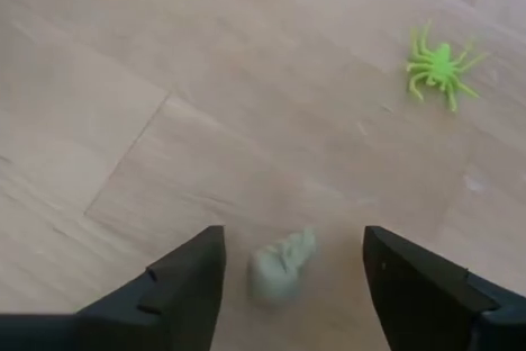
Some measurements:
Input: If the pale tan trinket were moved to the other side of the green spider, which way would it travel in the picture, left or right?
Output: right
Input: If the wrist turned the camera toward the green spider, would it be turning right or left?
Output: right
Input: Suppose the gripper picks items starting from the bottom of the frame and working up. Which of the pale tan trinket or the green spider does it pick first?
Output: the pale tan trinket
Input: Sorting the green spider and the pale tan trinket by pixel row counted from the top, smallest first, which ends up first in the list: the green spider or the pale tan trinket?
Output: the green spider
